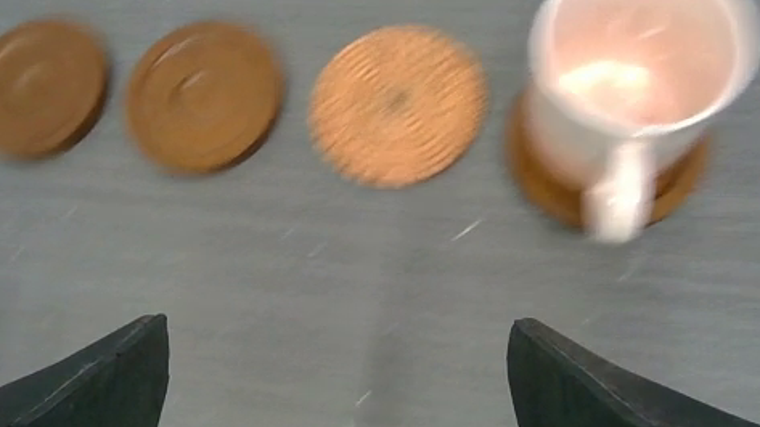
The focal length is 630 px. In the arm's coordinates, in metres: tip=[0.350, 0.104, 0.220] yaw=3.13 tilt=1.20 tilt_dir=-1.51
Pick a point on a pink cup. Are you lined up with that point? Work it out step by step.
Pink cup: at (643, 47)
Going straight down, the gripper lands at: (412, 405)
Gap right in the image ~ 0.123 m
Gap up in the image ~ 0.162 m
Image right, in the arm's axes = (cos(yaw), sin(yaw)) = (cos(3.13), sin(3.13)) = (-1.000, 0.012)
Image up, in the arm's axes = (-sin(yaw), cos(yaw)) = (-0.012, -1.000)
Move = gap right * image right + gap up * image up = 0.123 * (-1.000, 0.012) + 0.162 * (-0.012, -1.000) = (-0.125, -0.161) m
Target = tip + move = (0.350, 0.104) + (-0.125, -0.161) = (0.225, -0.057) m
Length of the move = sqrt((-0.125)**2 + (-0.161)**2) = 0.204 m
Lined up (within 0.02 m)? 0.204 >= 0.02, so no
